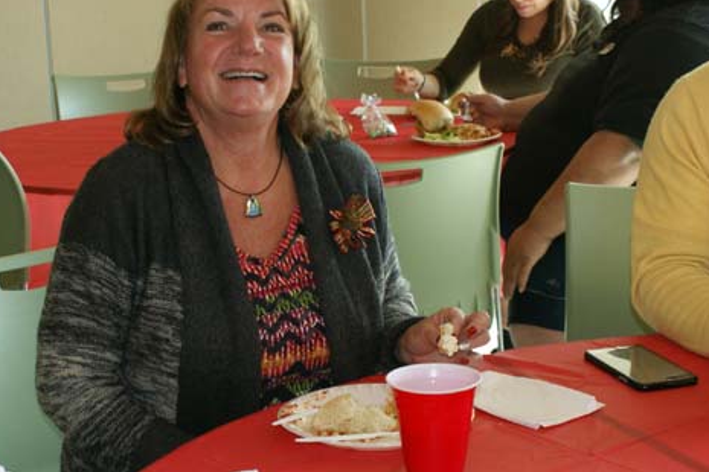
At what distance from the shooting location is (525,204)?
3519 millimetres

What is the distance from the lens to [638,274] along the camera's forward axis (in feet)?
6.71

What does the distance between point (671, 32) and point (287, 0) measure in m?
1.21

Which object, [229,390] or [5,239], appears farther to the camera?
[5,239]

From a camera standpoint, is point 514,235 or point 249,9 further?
point 514,235

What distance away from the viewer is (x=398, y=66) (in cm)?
562

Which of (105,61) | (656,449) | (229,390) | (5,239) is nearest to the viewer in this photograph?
(656,449)

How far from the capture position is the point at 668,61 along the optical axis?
2.93 metres

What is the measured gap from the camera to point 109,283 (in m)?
1.94

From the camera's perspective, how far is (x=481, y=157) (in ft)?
9.75

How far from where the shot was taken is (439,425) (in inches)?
50.9

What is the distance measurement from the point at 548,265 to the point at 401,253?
672 mm

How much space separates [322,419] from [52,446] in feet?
2.63

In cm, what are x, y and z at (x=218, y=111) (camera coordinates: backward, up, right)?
(-212, 23, -25)

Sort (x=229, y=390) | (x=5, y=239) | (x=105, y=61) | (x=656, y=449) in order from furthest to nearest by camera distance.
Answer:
(x=105, y=61) > (x=5, y=239) > (x=229, y=390) > (x=656, y=449)

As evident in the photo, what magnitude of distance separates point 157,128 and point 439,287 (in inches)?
43.7

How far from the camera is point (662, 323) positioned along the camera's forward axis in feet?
6.18

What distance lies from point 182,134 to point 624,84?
141 centimetres

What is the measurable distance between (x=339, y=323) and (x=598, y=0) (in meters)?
5.01

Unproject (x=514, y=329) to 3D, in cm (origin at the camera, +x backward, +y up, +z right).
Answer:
(-347, -29, 49)

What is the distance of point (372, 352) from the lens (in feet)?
6.93

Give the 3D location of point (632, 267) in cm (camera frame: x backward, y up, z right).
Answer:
(-209, -6, 51)

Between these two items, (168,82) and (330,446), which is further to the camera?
(168,82)
